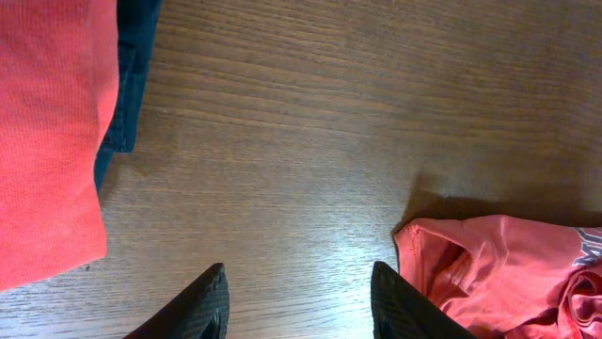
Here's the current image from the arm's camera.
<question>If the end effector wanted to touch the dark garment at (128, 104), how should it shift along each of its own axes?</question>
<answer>8.1 centimeters to the left; 3.7 centimeters up; 7.1 centimeters forward</answer>
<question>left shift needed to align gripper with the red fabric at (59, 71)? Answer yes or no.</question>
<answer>Yes</answer>
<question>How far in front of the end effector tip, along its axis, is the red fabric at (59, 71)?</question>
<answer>Around 2.0 centimeters</answer>
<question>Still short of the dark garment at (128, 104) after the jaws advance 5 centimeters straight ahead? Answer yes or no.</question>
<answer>Yes</answer>
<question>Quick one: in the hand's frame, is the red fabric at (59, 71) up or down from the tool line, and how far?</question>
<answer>6.0 centimeters up</answer>
